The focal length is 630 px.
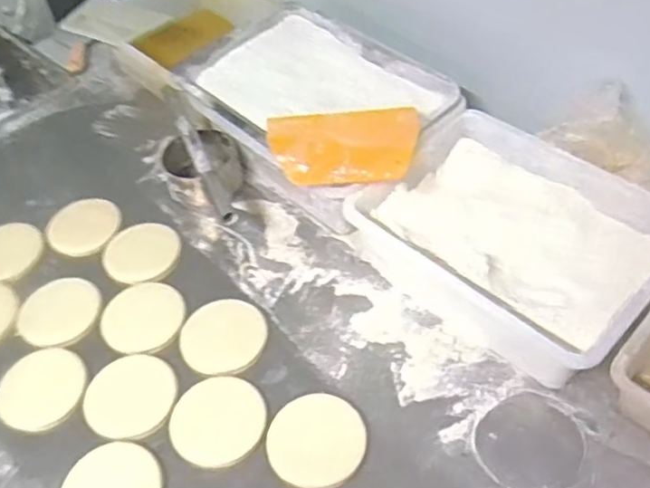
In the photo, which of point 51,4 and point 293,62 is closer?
point 293,62

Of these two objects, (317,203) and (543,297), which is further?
(317,203)

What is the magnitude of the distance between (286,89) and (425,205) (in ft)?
0.991

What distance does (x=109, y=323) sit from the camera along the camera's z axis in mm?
779

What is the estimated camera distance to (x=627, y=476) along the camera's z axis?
61.9 cm

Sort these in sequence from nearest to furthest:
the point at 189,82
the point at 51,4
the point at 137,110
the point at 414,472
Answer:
the point at 414,472
the point at 189,82
the point at 137,110
the point at 51,4

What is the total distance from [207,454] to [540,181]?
1.730ft

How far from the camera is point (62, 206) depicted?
0.959 m

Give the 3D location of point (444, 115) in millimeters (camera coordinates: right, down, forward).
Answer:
(159, -170, 841)

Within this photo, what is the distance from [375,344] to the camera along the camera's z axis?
2.443 feet

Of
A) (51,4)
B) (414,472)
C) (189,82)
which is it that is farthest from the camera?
(51,4)

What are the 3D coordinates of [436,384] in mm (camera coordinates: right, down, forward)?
(125, 157, 702)

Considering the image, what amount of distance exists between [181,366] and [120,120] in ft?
1.842

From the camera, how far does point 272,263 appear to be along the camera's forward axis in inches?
33.20

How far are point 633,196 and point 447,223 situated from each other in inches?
8.45

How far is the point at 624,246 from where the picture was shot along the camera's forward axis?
2.474ft

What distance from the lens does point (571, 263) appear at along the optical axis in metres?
0.755

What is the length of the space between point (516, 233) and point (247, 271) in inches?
13.72

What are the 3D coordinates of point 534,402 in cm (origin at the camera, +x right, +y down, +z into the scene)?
(22.6, 17.1, 68.0)

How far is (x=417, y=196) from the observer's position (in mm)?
822

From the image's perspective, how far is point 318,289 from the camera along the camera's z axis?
808mm

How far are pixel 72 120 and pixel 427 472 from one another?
0.862 m

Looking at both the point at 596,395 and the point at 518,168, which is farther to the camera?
the point at 518,168
